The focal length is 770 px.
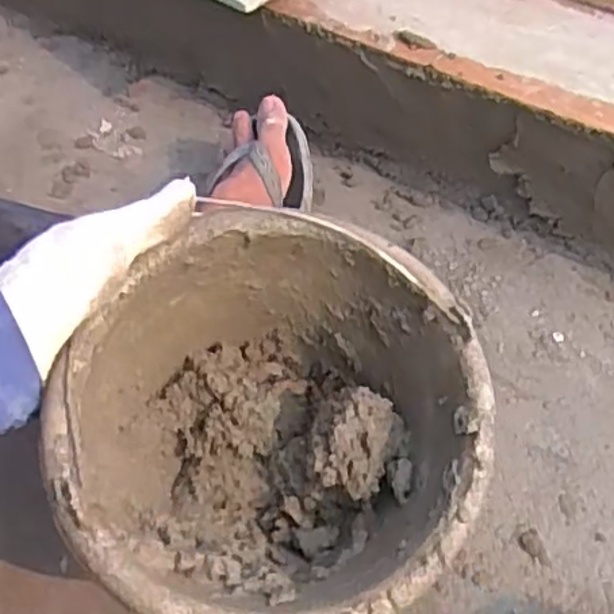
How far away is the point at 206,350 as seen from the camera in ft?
1.908

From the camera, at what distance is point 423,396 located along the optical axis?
20.55 inches

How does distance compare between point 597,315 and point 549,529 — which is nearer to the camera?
point 549,529

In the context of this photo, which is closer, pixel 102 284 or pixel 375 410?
pixel 102 284

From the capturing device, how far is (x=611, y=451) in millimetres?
605

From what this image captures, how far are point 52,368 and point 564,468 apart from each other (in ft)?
1.279

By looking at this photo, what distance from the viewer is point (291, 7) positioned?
72.1 centimetres

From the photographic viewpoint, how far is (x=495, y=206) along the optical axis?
74.1cm

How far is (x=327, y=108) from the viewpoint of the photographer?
0.781m

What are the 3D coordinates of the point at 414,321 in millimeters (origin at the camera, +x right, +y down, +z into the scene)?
(73, 9, 519)

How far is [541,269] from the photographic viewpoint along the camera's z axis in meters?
0.711

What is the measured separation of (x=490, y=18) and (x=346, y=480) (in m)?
0.481

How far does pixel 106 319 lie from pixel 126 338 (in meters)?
0.032

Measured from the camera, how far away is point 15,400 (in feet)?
1.404

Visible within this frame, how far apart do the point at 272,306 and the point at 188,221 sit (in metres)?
0.117

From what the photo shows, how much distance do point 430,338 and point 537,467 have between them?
172mm

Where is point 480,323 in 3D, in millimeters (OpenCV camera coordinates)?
(155, 15, 681)

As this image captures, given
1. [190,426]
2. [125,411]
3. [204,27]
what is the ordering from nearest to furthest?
[125,411], [190,426], [204,27]

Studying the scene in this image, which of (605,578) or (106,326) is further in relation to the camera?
(605,578)

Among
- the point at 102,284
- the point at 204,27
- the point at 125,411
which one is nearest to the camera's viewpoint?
the point at 102,284

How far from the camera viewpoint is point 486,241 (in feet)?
2.409

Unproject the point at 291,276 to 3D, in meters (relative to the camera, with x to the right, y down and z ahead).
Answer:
(-0.010, -0.021, 0.533)

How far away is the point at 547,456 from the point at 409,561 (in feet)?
0.709
